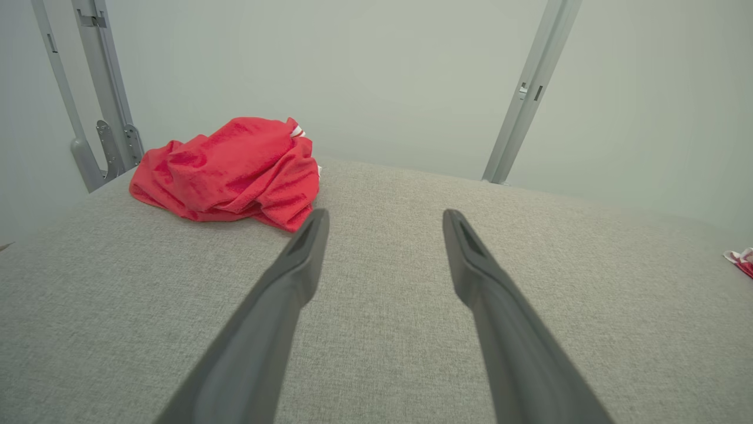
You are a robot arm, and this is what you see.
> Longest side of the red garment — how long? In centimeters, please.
20.1
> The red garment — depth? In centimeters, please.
26.4
